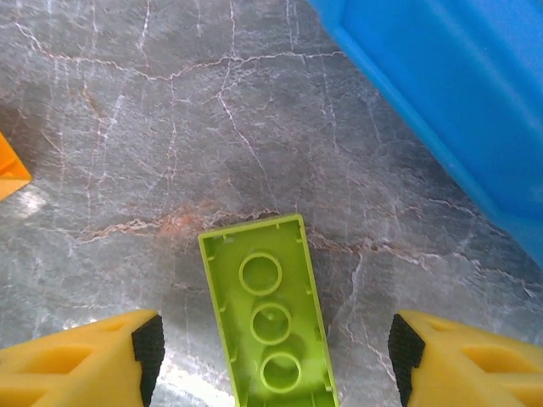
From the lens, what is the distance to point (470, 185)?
0.281 ft

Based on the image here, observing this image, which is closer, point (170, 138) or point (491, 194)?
point (491, 194)

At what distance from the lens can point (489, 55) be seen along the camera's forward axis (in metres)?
0.06

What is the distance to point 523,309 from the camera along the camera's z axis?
11.5cm

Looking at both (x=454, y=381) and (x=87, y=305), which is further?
(x=87, y=305)

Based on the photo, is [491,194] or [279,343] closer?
[491,194]

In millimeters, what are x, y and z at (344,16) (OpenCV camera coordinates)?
(16, -42, 75)

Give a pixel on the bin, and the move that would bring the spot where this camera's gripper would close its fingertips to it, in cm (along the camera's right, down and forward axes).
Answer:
[441, 94], offset (3.5, -5.7, -2.4)

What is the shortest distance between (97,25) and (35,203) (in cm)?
6.3

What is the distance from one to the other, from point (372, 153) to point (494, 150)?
4.5 cm

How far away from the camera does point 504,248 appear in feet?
0.37

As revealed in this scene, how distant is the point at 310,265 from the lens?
0.345ft

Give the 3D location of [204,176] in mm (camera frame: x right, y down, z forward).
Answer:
(-24, -8, 111)

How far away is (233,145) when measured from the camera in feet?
0.36

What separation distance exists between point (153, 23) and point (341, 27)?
6.4cm

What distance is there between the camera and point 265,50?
10.8cm

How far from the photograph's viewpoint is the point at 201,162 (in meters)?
0.11

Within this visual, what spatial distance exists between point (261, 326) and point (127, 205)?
6.1 cm
